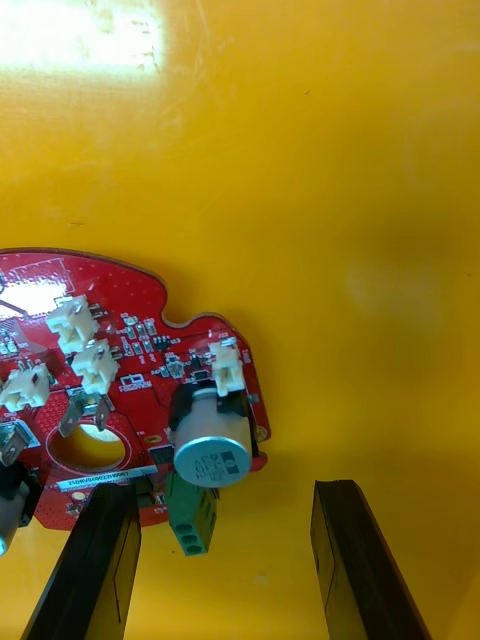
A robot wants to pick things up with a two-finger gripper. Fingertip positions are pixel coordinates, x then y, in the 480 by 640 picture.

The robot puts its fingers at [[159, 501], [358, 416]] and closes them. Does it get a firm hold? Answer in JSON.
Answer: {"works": false, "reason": "slips"}

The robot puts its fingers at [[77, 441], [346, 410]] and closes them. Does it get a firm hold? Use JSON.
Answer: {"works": true}

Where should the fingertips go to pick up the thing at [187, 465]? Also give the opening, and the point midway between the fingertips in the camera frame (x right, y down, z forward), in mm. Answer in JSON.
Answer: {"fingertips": [[120, 413], [295, 395]], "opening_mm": 40, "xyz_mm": [-5, 22, 90]}

